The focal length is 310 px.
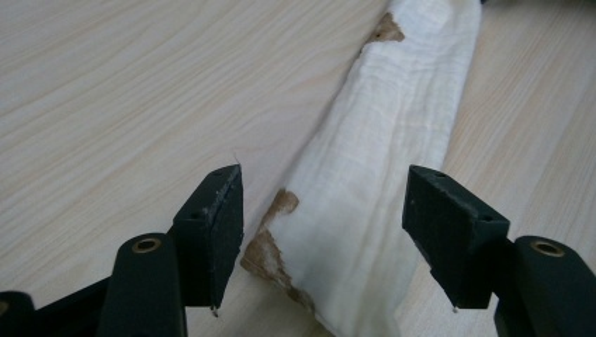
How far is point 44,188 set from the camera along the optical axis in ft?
0.525

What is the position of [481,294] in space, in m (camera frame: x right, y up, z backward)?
(0.044, -0.030, -0.073)

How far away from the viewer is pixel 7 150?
0.556ft

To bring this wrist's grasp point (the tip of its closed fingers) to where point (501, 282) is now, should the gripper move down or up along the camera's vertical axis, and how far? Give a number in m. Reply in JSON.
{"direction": "down", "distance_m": 0.018}

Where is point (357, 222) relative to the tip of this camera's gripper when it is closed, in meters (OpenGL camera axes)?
(0.021, -0.021, -0.045)

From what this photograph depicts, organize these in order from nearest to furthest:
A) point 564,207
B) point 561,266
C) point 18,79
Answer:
point 561,266, point 564,207, point 18,79

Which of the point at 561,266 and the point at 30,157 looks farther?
the point at 30,157

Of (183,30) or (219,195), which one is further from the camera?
(183,30)

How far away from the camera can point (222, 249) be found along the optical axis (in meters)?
0.077

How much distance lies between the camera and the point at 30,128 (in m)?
0.177

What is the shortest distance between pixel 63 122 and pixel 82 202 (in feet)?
0.188

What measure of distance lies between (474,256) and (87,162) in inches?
7.37

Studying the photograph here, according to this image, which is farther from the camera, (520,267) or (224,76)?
(224,76)

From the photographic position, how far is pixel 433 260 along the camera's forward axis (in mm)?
85

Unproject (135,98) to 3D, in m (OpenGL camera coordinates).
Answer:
(-0.102, 0.044, -0.190)

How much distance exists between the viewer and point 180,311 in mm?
50

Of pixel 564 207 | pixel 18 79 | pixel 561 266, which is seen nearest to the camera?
pixel 561 266

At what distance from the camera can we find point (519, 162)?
18.1 centimetres

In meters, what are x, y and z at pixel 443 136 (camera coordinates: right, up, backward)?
(0.089, 0.020, -0.187)

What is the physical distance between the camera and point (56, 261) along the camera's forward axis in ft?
0.470

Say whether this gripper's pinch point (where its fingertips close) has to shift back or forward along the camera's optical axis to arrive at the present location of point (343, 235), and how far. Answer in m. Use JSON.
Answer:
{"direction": "forward", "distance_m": 0.042}

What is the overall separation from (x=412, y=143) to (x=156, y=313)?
16.8cm

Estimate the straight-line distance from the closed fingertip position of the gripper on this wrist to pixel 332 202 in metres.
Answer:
0.052

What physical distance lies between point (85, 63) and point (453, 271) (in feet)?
0.794

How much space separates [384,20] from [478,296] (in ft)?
0.703

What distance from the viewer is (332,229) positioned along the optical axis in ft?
0.513

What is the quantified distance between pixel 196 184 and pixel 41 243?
7.7 centimetres
